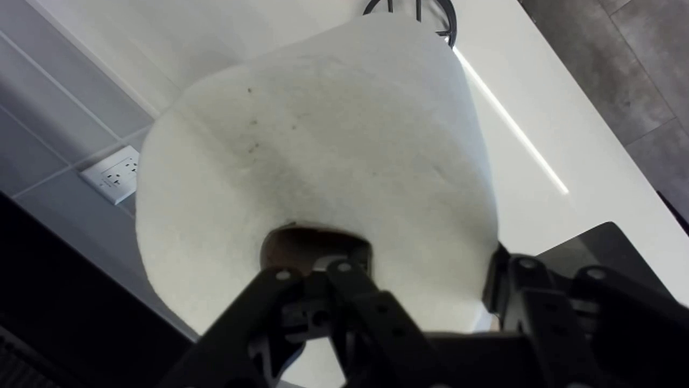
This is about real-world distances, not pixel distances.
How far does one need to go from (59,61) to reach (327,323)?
782mm

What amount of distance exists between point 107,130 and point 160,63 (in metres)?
0.198

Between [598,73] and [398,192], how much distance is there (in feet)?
5.566

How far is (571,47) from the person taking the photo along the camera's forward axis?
1453mm

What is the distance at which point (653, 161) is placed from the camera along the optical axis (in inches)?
62.81

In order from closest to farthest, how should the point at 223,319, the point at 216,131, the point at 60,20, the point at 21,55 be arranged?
the point at 223,319
the point at 216,131
the point at 21,55
the point at 60,20

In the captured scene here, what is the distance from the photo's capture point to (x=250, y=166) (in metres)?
0.134

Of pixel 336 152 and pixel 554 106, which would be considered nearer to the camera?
pixel 336 152

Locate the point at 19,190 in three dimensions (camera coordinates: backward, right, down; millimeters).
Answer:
(-521, -433, -9)

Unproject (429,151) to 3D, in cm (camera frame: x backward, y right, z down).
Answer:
(-12.5, 2.6, -1.4)

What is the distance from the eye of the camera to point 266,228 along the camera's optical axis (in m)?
0.143

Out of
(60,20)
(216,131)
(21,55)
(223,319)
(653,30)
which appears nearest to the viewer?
(223,319)

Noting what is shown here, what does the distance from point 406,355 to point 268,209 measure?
0.255 ft

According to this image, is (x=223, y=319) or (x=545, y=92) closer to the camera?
(x=223, y=319)

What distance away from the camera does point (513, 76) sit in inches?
27.22

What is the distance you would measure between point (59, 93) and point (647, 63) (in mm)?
1761

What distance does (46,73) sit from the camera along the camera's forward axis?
64.2cm

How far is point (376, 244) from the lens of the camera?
142 mm

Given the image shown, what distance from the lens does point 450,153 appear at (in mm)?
125

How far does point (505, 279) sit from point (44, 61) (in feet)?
2.615

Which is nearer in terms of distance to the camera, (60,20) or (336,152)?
(336,152)

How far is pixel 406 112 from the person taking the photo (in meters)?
0.121

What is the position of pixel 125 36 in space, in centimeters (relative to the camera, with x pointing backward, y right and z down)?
(-76.8, -43.1, -31.2)
